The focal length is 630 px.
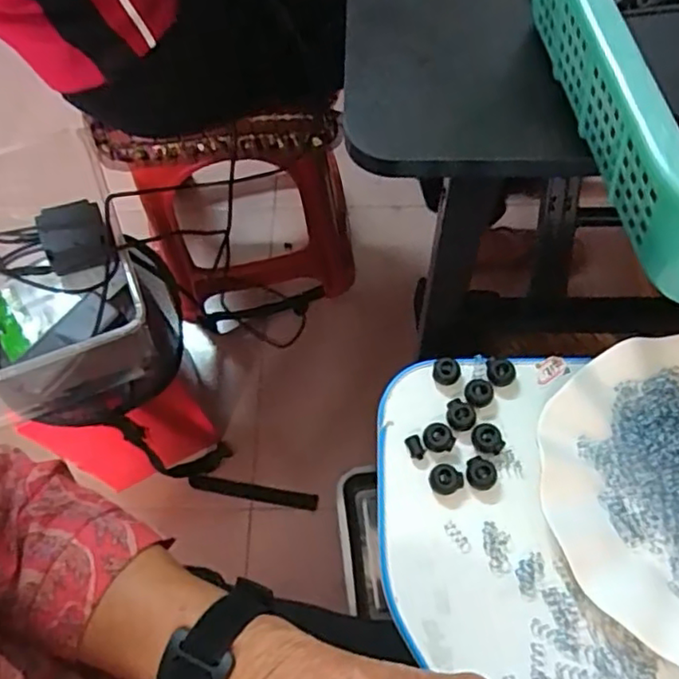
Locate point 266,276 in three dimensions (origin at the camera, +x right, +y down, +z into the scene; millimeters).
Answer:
(-127, -110, 1090)

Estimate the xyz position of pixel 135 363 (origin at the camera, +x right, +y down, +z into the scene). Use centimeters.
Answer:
(-24.4, 2.9, 74.9)

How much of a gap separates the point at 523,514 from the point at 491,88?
0.264 meters

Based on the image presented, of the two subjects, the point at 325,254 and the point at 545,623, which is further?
the point at 325,254

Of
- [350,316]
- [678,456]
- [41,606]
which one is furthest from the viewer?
[350,316]

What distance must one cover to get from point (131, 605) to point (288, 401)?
809 mm

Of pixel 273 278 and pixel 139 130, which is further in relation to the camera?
pixel 273 278

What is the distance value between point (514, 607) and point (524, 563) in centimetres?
2.4

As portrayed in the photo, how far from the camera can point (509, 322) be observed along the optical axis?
1.914 ft

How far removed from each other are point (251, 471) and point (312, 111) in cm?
58.3

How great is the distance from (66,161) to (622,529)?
0.753 m

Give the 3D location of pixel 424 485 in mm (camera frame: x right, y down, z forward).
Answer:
(51, 88, 377)

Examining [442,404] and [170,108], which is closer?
[442,404]

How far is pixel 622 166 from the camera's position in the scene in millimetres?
304

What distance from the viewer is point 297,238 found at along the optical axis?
1261 mm

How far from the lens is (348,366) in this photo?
113.1 centimetres

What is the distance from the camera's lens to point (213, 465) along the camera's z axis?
106.5 cm

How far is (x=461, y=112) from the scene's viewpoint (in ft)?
1.284

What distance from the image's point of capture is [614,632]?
1.102 ft

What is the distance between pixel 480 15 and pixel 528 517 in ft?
1.050

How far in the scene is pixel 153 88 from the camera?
0.700 m

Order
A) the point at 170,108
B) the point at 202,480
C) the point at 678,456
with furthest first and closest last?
the point at 202,480 > the point at 170,108 > the point at 678,456

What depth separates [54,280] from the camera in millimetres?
812
